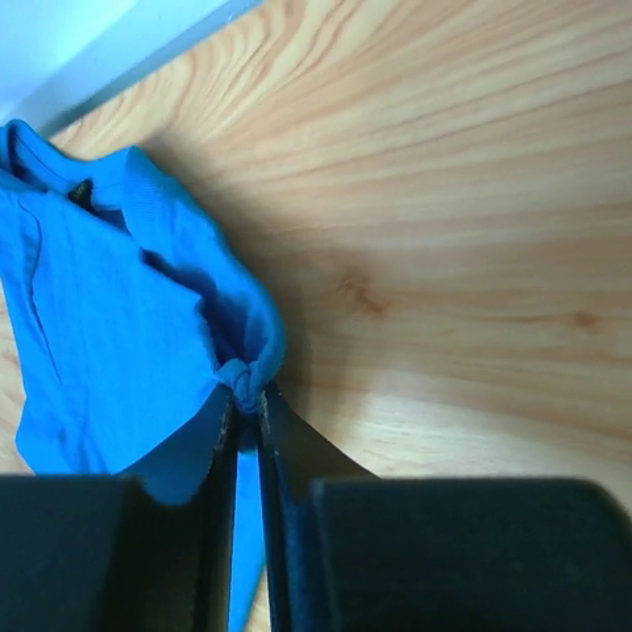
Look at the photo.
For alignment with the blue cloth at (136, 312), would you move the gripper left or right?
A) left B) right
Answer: A) left
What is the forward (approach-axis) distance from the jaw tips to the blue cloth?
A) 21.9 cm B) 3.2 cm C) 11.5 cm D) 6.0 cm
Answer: D) 6.0 cm
